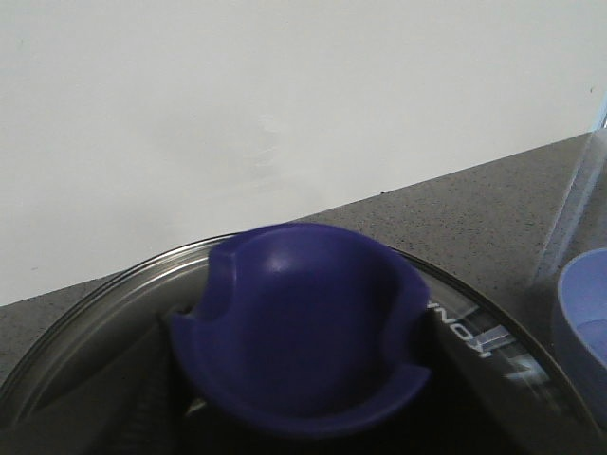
Find the distance between the surface at (155, 141) and the surface at (214, 423). Use metres. Answer: 0.267
Find the distance between the surface at (502, 391) and the surface at (225, 145). Use metres. Answer: 0.324
Find the distance between the surface at (222, 345) and the surface at (121, 254). Use metres. Answer: 0.310
